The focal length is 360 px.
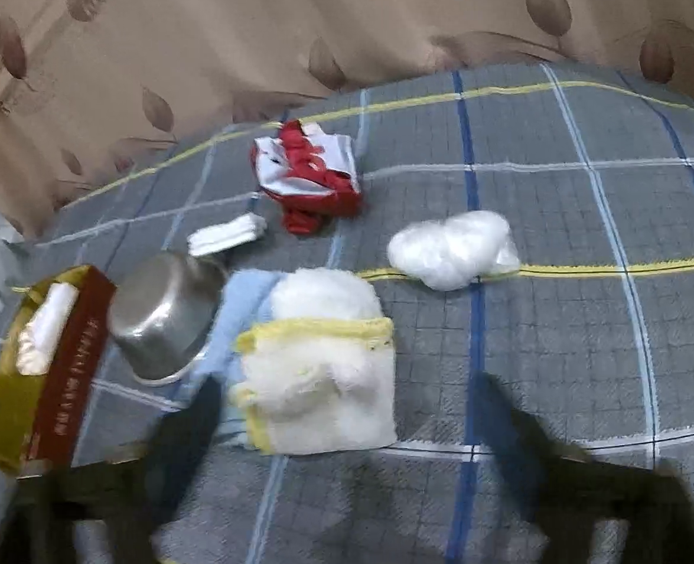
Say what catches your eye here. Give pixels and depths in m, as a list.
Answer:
- red-and-white cloth (309, 174): 0.275 m
- white yellow-edged cloth (321, 381): 0.163 m
- blue towel (244, 304): 0.217 m
- upturned steel bowl (165, 313): 0.238 m
- white plastic wad (451, 248): 0.195 m
- checked table (616, 351): 0.159 m

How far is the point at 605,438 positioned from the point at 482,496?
0.070 metres

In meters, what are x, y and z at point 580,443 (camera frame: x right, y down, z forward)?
(0.116, 0.080, 0.141)

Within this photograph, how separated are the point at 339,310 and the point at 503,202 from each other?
0.156 metres

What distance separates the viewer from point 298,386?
162 millimetres

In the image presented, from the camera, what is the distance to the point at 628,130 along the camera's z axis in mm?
232

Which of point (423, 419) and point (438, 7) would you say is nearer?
point (423, 419)

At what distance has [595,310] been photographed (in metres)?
0.177

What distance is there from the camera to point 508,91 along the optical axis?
30.3 centimetres

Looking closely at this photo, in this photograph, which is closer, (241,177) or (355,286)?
(355,286)

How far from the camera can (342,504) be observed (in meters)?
0.161

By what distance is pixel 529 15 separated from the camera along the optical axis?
0.279 m

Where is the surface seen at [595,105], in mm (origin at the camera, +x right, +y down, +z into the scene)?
(237, -168, 257)

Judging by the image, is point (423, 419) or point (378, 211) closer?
point (423, 419)

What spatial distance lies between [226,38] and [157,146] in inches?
9.50

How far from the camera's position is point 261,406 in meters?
0.162

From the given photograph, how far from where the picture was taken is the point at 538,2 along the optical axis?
0.859 ft

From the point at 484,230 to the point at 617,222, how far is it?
0.114 metres
